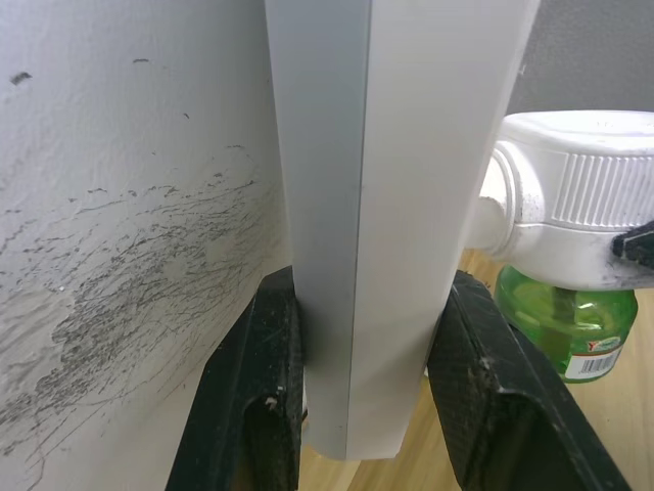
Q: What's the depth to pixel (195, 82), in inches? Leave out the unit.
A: 3.1
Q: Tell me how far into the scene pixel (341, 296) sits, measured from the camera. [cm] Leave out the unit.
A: 6.8
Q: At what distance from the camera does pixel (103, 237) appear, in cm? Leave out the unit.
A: 8.1
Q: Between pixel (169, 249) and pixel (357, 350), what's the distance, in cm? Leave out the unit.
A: 5.1
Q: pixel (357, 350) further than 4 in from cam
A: No
